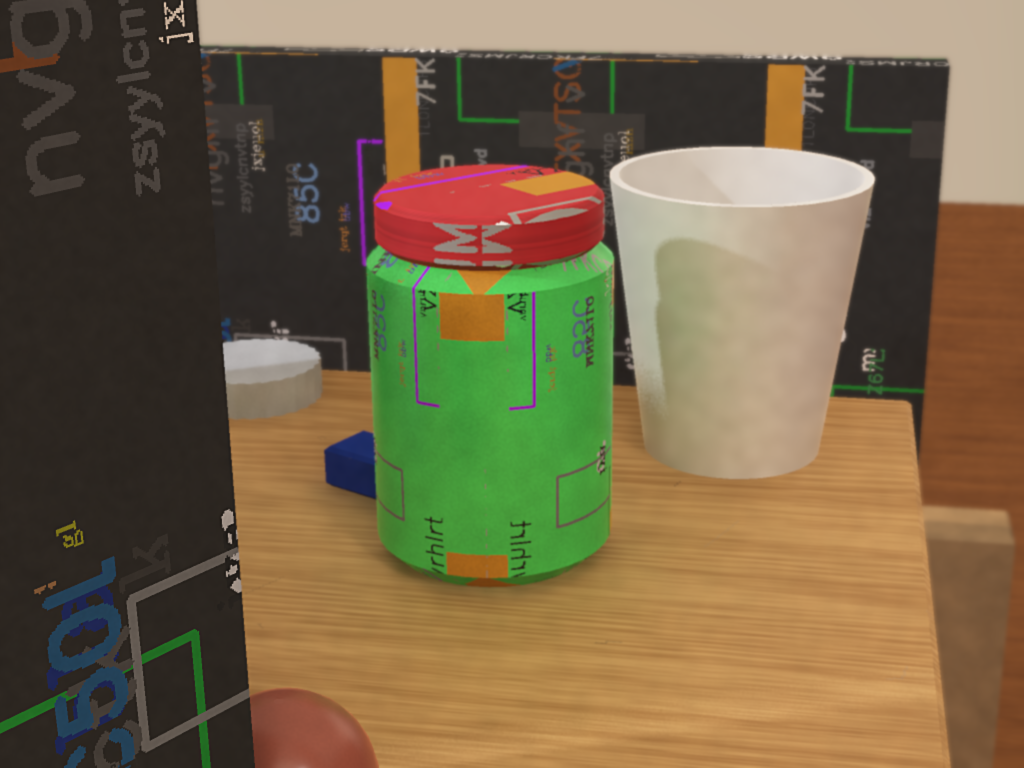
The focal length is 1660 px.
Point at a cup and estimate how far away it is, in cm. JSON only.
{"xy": [737, 300], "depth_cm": 51.5}
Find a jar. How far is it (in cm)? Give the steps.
Location: (491, 372)
Edge pixels: (489, 165), (489, 586)
Span in pixels = 586 - 165 = 421 px
Actual span ≈ 12.2 cm
Depth = focal length * actual span / span in pixels = 1660 * 12.2 / 421 = 48.1 cm
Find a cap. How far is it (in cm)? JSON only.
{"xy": [270, 377], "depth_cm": 60.1}
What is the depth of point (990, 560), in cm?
164.0
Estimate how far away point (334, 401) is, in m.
0.616
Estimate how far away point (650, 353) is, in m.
0.541
